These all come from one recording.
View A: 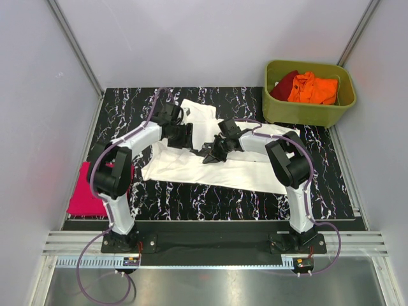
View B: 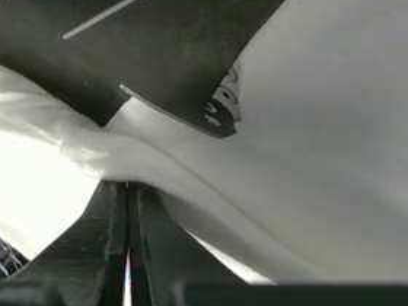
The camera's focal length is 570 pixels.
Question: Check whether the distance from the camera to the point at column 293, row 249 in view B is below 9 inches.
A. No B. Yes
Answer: B. Yes

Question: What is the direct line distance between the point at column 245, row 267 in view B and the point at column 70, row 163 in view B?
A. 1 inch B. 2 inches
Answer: B. 2 inches

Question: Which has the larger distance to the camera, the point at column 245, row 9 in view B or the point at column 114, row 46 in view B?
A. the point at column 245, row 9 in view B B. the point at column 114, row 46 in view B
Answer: B. the point at column 114, row 46 in view B

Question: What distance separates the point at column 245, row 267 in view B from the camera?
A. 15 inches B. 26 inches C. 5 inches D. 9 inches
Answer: C. 5 inches

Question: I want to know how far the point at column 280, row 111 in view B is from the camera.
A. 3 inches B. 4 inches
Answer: B. 4 inches

